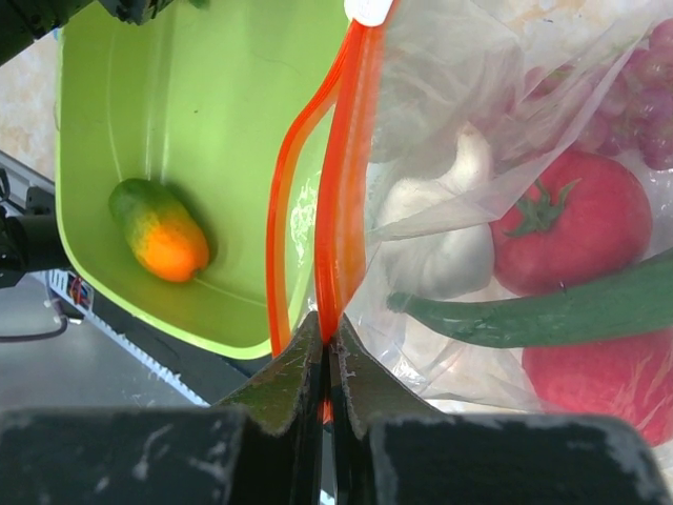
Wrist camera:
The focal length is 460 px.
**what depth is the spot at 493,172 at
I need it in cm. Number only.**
26.1

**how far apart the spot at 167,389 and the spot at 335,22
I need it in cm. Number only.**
38.4

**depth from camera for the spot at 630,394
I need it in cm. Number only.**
22.4

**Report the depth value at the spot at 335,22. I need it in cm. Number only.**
32.8

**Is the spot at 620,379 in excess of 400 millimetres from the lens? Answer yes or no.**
no

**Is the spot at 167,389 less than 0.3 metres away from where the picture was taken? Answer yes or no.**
no

